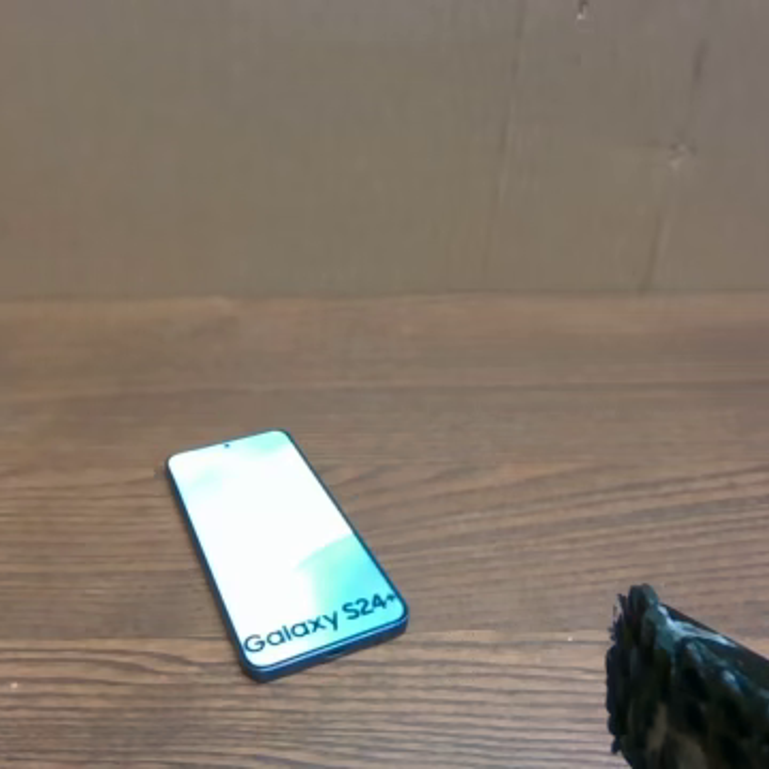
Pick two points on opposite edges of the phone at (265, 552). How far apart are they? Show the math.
Real size ≈ 7.4 cm
Endpoints: (208, 575), (348, 520)
Size in the image = √((348 − 208)² + (575 − 520)²) = 150 px
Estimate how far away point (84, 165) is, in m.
0.573
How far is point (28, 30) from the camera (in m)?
0.524
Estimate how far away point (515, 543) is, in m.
0.348
